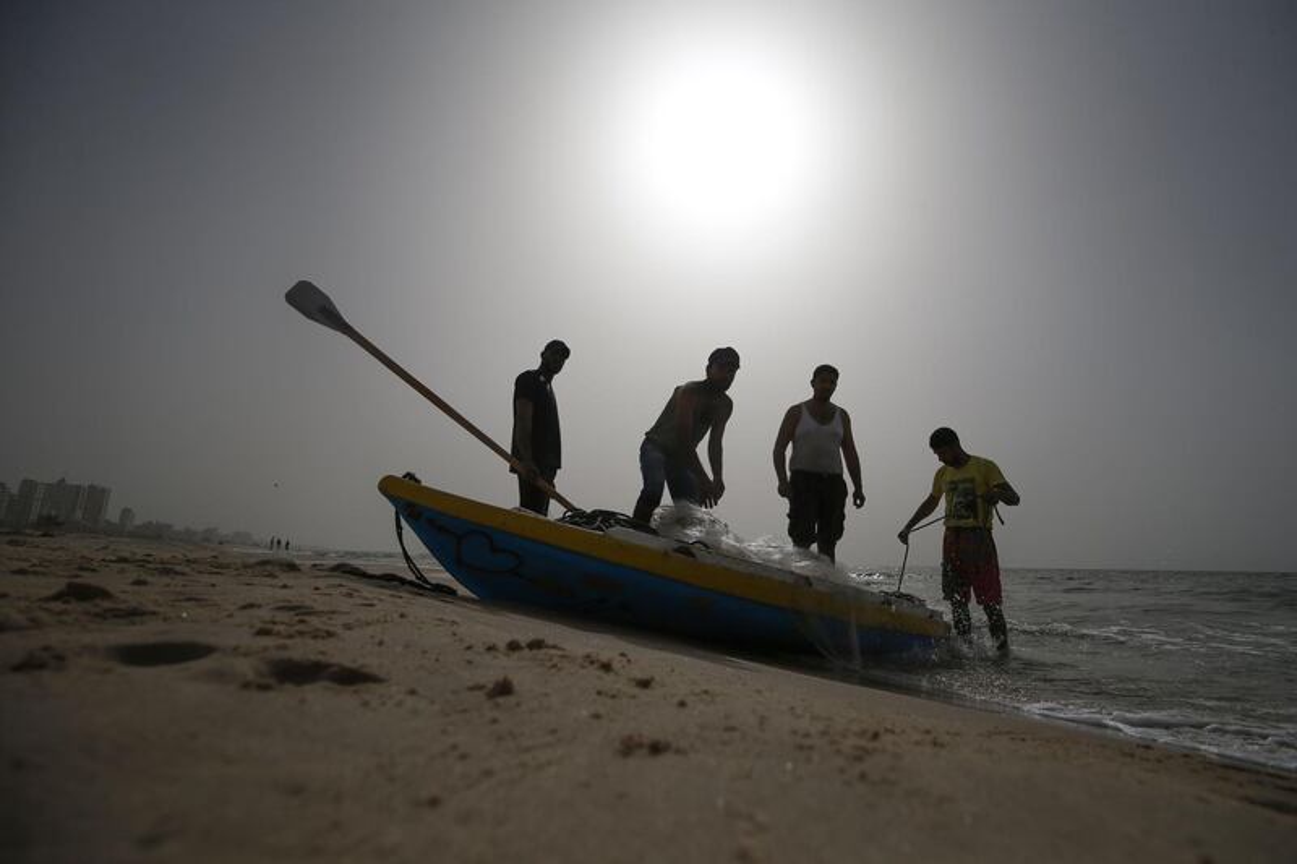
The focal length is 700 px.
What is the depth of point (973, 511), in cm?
440.9
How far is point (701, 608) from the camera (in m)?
3.27
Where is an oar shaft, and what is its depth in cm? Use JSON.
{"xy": [451, 412], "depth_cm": 438.9}
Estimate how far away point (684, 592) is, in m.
3.23
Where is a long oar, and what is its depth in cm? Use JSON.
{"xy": [339, 323], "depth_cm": 441.2}
